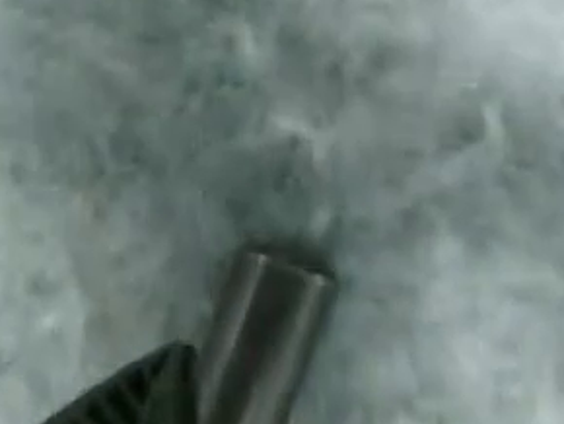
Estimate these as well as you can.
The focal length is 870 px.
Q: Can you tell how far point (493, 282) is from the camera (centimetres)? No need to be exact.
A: 14
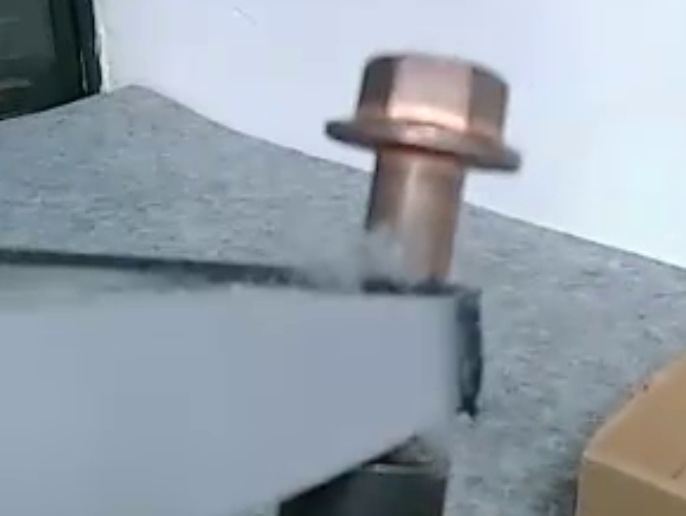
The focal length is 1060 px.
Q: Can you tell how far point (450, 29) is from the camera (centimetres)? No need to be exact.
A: 56
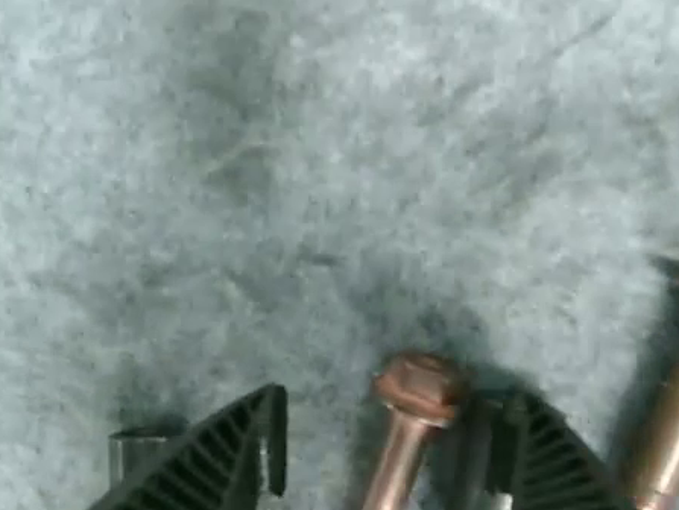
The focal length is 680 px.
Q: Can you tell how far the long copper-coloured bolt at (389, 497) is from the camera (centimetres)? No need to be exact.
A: 14
